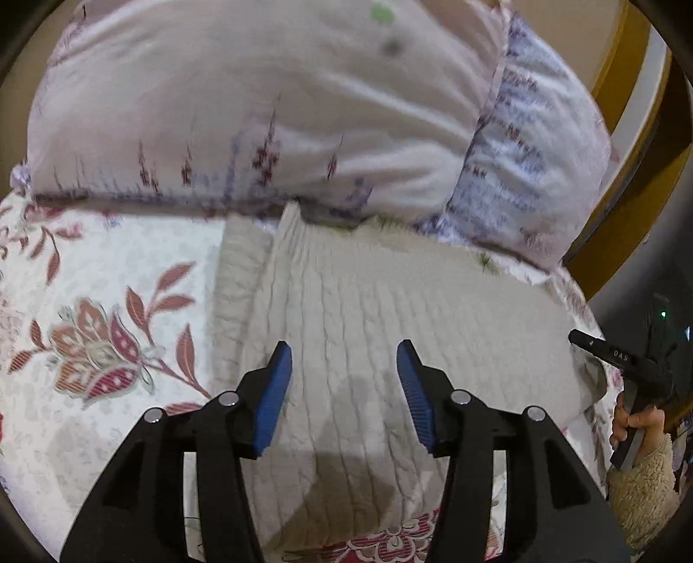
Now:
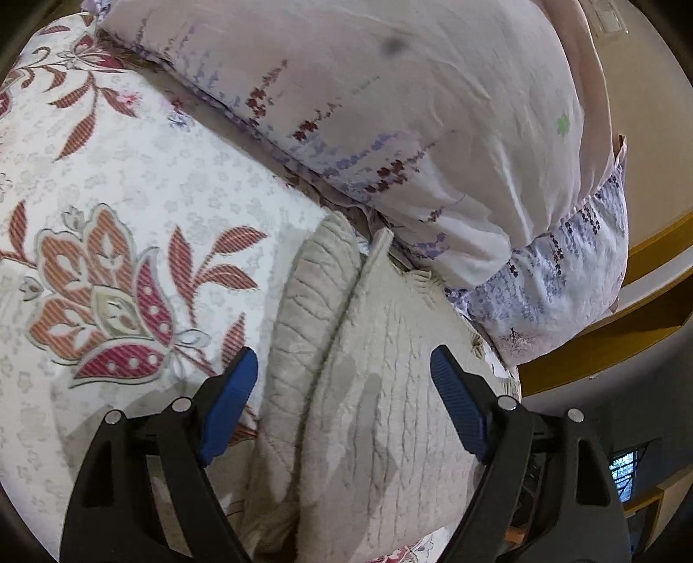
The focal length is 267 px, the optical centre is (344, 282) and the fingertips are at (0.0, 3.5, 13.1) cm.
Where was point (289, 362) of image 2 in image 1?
[220, 342]
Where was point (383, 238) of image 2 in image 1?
[286, 213]
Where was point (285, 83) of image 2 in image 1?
[151, 156]
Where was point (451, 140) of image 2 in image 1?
[285, 103]
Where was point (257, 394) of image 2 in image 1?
[207, 375]
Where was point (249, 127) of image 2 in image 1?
[160, 198]
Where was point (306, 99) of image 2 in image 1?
[170, 156]
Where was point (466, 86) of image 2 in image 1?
[258, 60]
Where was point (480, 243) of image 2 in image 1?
[402, 164]
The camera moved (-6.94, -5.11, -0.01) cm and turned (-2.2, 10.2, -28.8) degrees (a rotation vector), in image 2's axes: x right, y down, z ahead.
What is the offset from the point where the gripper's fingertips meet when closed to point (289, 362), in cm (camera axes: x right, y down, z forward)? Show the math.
Match in image 1: (220, 342)
Lens distortion: too large to triangulate
Estimated depth ≈ 12.0 cm
Right of the camera ≈ -2.6 cm
Down from the camera ≈ 3.7 cm
From the fingertips = (right, down, depth) - fingertips = (-2.6, 3.7, 12.0) - (0.0, 3.5, 13.1) = (-2.6, 0.2, -1.1) cm
Would closing now pinch that exact spot? maybe
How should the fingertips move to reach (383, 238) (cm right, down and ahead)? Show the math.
Match in image 1: (286, 213)
Lens distortion: small
Corrected for the turn = (286, 213) rotated by (2.2, -10.2, 28.8) degrees = (281, 166)
Shift in x = 281 - 383 = -102 px
Pixels from centre = 281 - 344 = -63 px
Depth = (focal length × move right - pixels from centre × move ahead) / shift = (267 × (-6.94) - (-63) × (-0.01)) / (-102) = (-1852.98 - 0.63) / (-102) = -1853.61 / (-102) = 18.2 cm
Right of the camera = (x - centre x) × depth / focal length = (383 - 344) × 18.2 / 267 = 2.7 cm
Down from the camera = (y - centre y) × depth / focal length = (238 - 282) × 18.2 / 267 = -3.0 cm
From the fingertips = (right, down, depth) - fingertips = (2.7, -3.0, 18.2) - (0.0, 3.5, 13.1) = (2.7, -6.5, 5.1) cm
Would closing now pinch that exact spot? no
